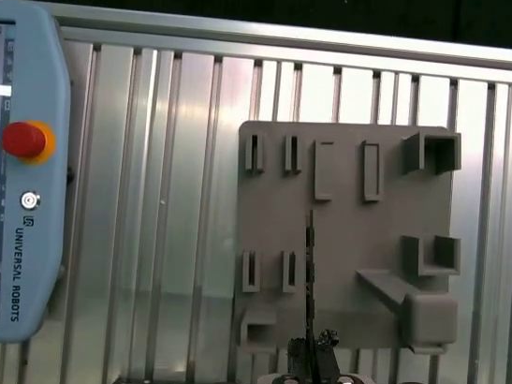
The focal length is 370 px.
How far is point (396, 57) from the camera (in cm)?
37.2
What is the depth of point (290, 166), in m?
0.333
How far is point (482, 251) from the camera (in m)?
0.369
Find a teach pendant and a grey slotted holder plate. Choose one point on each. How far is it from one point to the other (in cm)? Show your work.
Teach pendant: at (17, 175), depth ≈ 31.2 cm
Grey slotted holder plate: at (362, 242), depth ≈ 35.7 cm
Gap across the image ≈ 30.8 cm
Depth gap = 35.7 − 31.2 = 4.5 cm
Distance = √(gap across the image² + depth gap²) = √(30.8² + 4.5²) = 31.1 cm
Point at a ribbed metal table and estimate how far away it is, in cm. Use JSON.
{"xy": [175, 204], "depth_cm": 35.8}
